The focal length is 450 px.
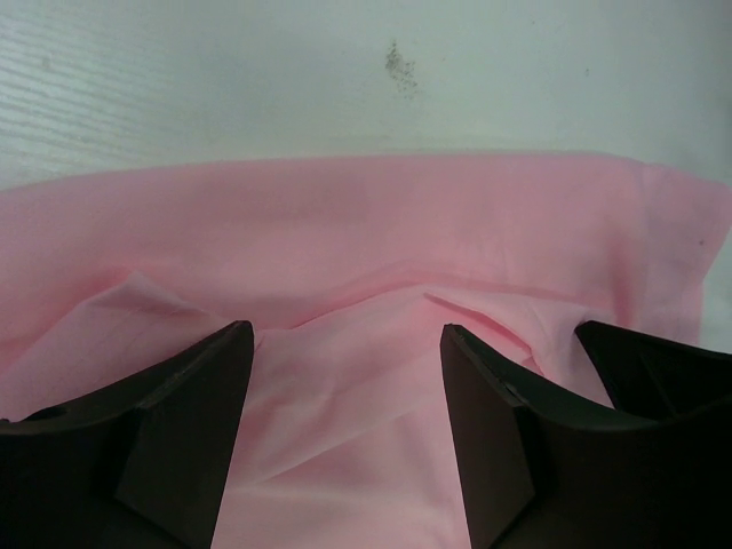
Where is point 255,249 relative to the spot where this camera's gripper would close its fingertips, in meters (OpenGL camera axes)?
(-0.034, 0.029, -0.018)

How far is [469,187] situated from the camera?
0.733ft

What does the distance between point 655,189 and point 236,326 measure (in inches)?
12.58

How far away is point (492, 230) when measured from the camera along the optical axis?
23.3cm

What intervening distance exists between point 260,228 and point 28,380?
3.42 inches

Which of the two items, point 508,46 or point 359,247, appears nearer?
point 359,247

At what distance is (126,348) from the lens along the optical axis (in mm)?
145

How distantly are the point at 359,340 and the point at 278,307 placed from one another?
0.039m

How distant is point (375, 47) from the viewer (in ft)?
0.612

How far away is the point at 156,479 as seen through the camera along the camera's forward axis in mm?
82

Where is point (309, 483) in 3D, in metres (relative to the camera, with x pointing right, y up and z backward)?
(-0.022, -0.084, -0.186)

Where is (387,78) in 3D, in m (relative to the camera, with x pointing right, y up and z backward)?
(0.011, 0.087, -0.191)

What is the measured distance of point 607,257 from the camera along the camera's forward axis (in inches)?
11.38

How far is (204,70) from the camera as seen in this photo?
0.152m

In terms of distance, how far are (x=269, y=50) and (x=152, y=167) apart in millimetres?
61

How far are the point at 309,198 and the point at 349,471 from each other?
119 mm

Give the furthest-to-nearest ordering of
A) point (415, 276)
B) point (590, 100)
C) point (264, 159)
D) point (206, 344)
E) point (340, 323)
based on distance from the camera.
1. point (590, 100)
2. point (415, 276)
3. point (340, 323)
4. point (264, 159)
5. point (206, 344)

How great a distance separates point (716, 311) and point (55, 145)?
1.640 feet

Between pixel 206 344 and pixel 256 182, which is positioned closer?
pixel 206 344

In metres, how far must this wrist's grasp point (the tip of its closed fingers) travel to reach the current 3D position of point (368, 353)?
0.047

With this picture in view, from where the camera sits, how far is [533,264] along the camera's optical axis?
0.828 feet

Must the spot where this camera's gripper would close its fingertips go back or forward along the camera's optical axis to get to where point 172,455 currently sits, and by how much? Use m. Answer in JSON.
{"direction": "back", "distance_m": 0.061}

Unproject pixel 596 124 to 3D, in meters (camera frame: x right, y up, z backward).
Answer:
(0.146, 0.098, -0.275)

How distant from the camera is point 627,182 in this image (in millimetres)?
294

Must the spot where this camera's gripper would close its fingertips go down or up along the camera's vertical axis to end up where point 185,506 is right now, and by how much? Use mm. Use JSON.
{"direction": "down", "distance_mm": 31}

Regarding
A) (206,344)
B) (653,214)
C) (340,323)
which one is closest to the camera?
(206,344)
